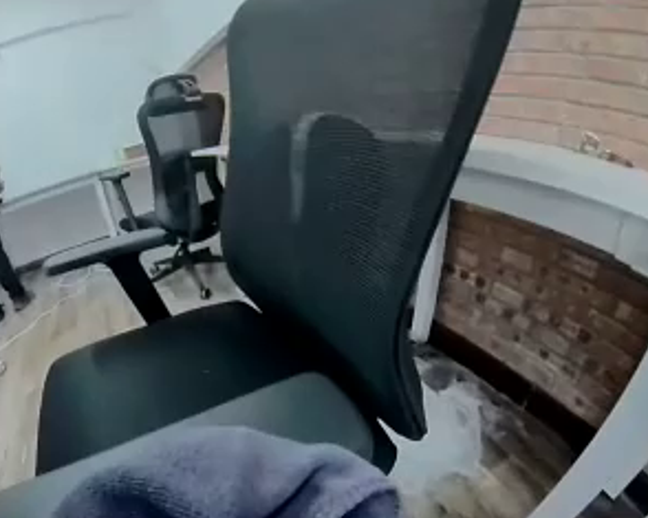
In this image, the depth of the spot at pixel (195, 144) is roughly 1555 mm.
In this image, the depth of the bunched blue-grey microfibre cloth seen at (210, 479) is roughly 83 mm.
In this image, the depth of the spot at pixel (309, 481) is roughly 96 mm.
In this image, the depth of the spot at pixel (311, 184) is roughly 414 mm.
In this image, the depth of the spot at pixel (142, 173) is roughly 2936 mm.
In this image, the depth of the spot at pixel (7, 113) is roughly 2145 mm.
